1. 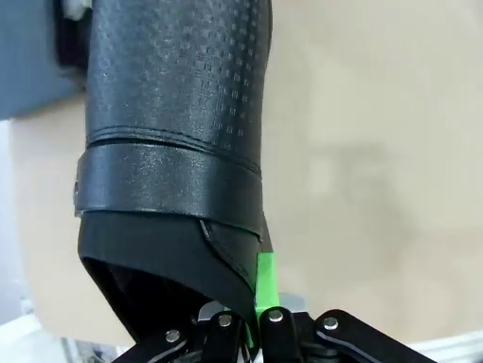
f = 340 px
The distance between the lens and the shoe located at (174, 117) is nine centimetres.
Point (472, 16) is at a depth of thirty-five centimetres.
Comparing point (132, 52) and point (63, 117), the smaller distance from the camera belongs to point (132, 52).
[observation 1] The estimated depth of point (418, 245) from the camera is thirty-eight centimetres.
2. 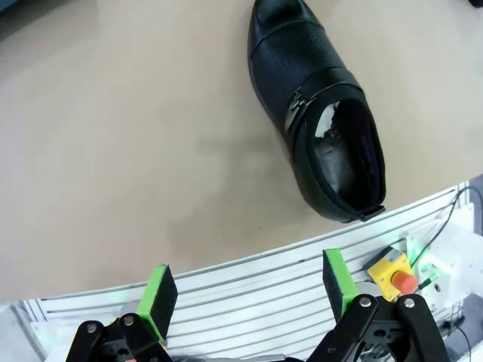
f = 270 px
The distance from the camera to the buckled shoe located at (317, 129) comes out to twenty-three centimetres.
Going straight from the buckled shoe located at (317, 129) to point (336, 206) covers seven centimetres.
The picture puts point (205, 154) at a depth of thirty centimetres.
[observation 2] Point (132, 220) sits twenty-nine centimetres from the camera.
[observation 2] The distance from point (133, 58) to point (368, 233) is forty-eight centimetres.
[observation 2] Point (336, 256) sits thirteen centimetres from the camera.
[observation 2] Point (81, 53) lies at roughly twenty-six centimetres from the camera.
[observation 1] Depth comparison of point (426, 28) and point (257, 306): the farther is point (426, 28).
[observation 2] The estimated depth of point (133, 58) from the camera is twenty-seven centimetres.
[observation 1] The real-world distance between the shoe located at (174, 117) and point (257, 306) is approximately seven centimetres.
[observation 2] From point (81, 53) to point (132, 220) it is twenty-one centimetres.
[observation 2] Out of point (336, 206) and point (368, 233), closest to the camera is point (336, 206).
